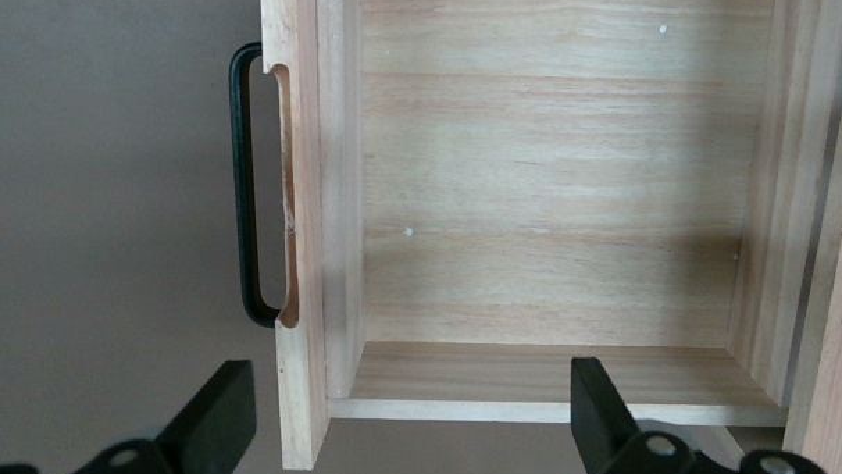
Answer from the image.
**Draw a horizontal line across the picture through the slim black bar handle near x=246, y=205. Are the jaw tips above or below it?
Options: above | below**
below

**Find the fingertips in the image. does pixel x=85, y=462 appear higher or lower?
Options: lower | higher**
lower

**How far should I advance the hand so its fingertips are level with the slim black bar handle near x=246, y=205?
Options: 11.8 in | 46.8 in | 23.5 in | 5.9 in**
5.9 in

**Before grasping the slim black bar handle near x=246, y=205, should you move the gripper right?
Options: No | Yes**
No

